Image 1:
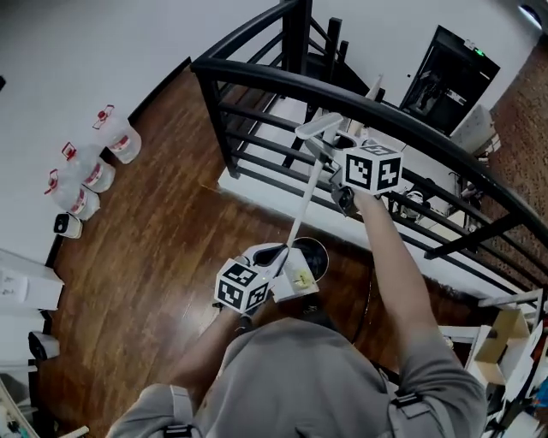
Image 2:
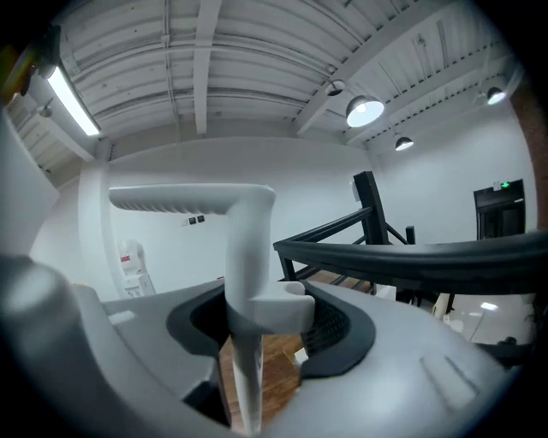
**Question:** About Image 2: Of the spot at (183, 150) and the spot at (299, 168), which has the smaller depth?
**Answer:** spot at (183, 150)

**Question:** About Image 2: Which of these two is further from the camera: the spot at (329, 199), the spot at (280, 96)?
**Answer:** spot at (329, 199)

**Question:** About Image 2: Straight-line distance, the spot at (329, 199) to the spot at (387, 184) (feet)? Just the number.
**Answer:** 11

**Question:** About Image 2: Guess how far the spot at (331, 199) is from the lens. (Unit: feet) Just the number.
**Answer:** 9

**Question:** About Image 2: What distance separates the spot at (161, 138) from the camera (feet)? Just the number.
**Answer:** 5

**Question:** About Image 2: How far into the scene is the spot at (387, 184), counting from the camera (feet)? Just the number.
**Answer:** 12

